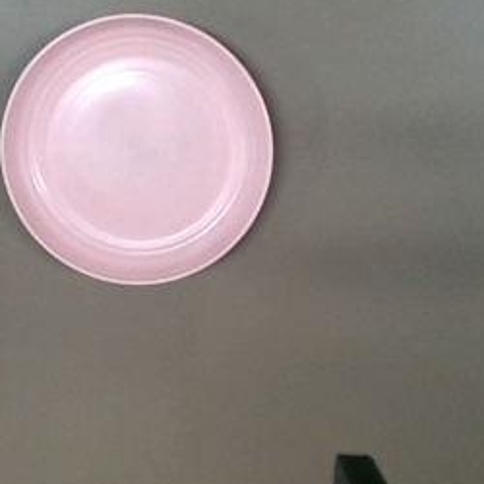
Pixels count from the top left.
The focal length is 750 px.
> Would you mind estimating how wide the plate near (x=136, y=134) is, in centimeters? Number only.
20.0
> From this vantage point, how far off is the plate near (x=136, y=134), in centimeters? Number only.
56.3
